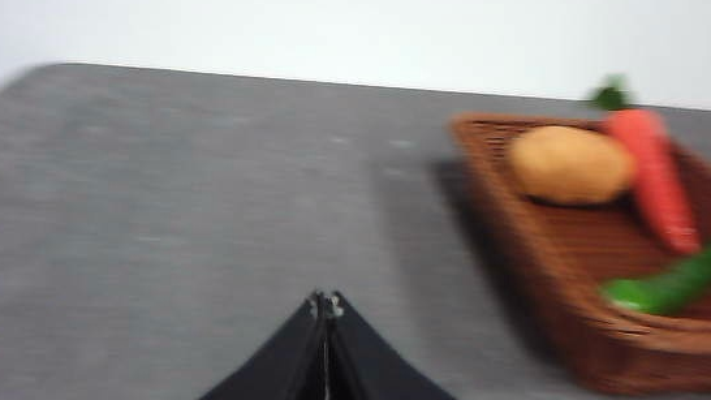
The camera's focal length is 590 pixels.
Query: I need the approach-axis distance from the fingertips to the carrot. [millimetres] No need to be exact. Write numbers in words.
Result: three hundred fifty-five millimetres
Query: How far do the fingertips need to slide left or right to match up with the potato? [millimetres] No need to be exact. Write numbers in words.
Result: right by one hundred eighty millimetres
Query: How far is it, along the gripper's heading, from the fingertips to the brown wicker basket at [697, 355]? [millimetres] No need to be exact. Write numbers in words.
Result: one hundred twenty-four millimetres
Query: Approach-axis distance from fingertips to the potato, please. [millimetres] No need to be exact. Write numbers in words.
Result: three hundred twenty millimetres
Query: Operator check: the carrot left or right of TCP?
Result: right
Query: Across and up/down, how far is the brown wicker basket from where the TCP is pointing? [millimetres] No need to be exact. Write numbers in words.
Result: right by one hundred seventy-seven millimetres, then down by one hundred one millimetres
